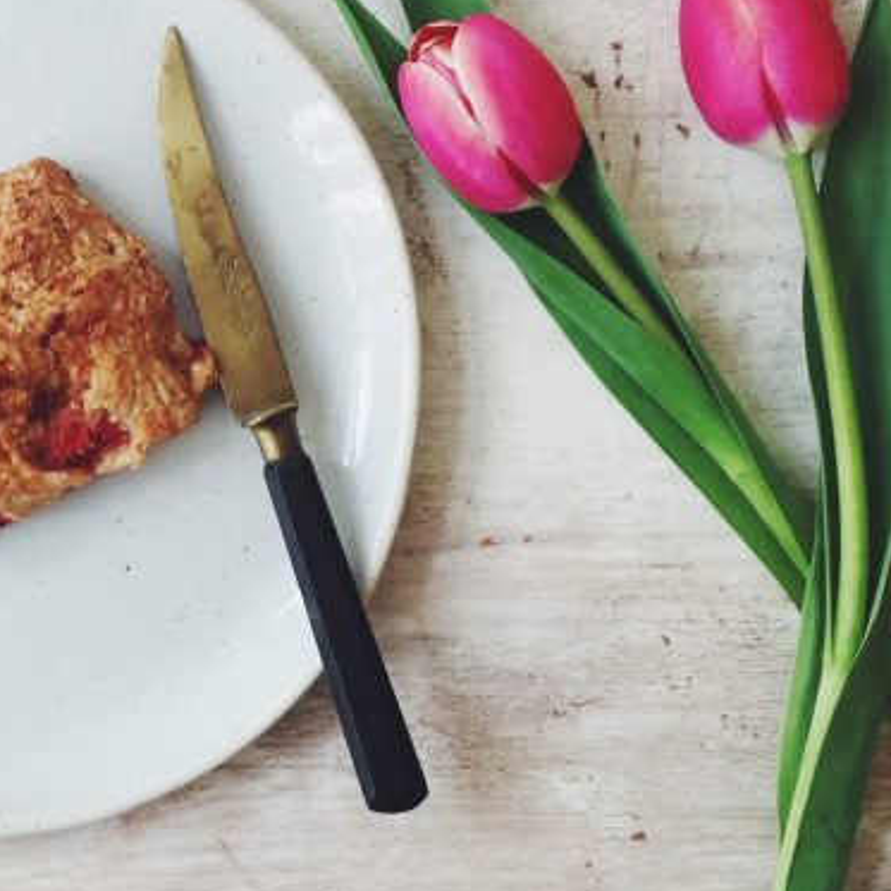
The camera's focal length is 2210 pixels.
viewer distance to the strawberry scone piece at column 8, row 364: 18.5 inches.
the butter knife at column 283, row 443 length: 6.8 inches.
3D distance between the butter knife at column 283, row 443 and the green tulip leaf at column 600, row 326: 2.8 inches.
